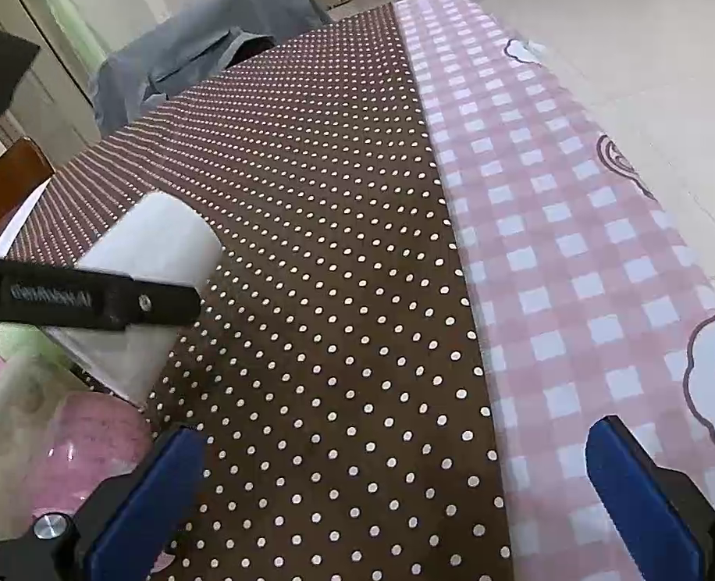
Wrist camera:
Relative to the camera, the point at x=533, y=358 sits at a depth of 180 mm.
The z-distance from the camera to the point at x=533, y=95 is 290 mm.
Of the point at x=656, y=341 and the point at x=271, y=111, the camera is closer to the point at x=656, y=341.
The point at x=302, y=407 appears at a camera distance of 209 mm.
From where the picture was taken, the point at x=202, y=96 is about 560 mm away.
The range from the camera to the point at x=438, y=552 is 146 mm.
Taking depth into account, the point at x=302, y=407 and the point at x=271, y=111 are 319 mm apart.
